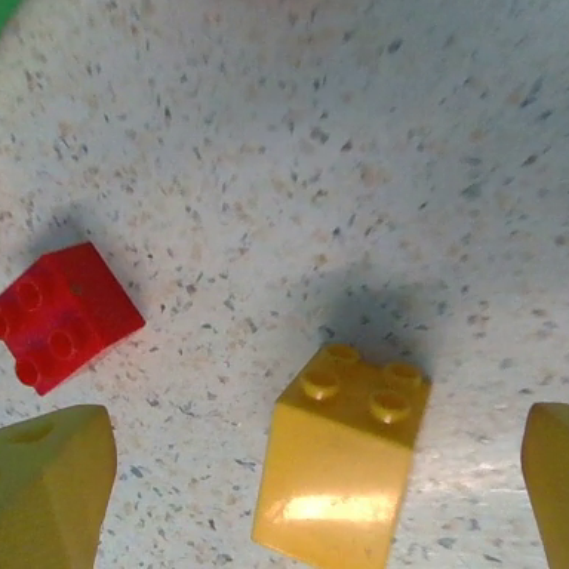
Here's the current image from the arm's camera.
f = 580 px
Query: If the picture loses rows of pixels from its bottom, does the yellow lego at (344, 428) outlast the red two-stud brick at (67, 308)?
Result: no
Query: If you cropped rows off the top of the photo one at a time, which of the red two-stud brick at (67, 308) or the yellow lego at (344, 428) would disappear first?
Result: the red two-stud brick
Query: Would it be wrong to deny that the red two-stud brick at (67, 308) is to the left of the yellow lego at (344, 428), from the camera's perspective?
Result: yes
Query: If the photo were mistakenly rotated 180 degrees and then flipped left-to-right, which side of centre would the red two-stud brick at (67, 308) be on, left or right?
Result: left
